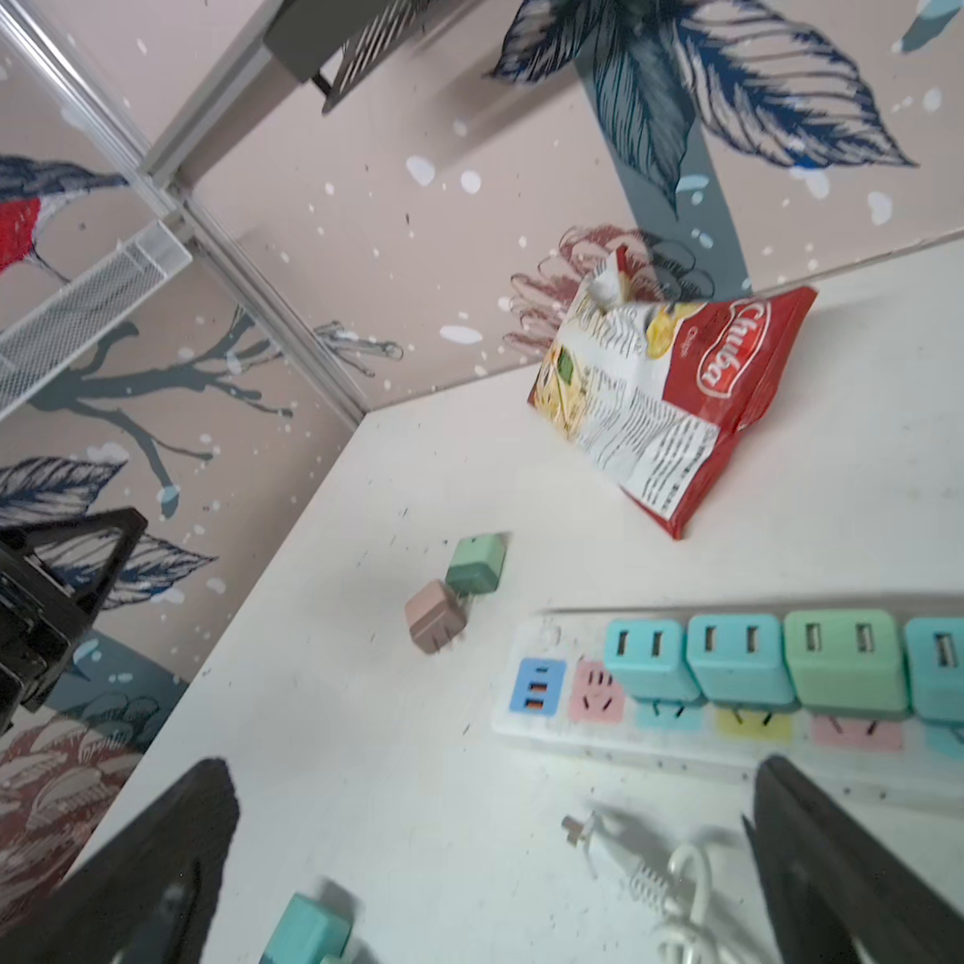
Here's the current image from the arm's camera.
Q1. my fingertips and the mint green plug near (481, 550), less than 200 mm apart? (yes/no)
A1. No

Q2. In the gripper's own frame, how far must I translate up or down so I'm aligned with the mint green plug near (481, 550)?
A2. Down 176 mm

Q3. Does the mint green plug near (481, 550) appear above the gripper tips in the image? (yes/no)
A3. Yes

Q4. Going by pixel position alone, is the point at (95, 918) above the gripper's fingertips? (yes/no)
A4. No

